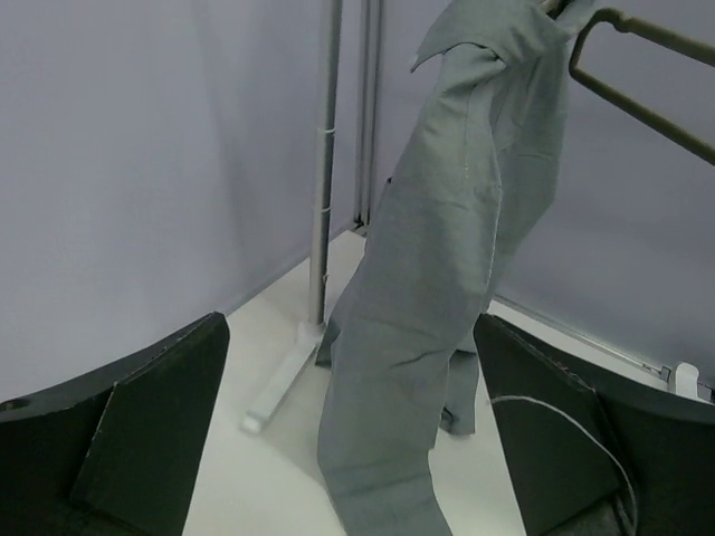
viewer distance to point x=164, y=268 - 61.5 centimeters
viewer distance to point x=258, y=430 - 56.7 centimeters
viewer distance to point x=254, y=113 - 62.8 centimeters
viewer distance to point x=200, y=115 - 55.7 centimeters
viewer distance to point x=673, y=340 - 70.8 centimeters
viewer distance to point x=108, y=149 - 48.1 centimeters
